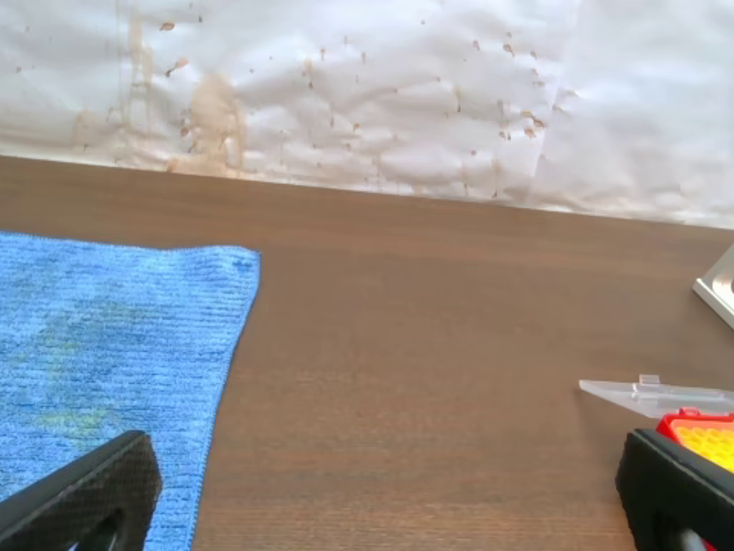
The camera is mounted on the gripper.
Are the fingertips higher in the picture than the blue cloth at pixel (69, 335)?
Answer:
No
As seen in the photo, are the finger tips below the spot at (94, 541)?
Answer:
No
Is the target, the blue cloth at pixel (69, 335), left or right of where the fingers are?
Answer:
Left
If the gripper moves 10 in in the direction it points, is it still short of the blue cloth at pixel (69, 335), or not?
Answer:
No
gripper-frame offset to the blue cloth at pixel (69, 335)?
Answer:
Left by 8.7 in, then down by 4.4 in, then forward by 7.8 in
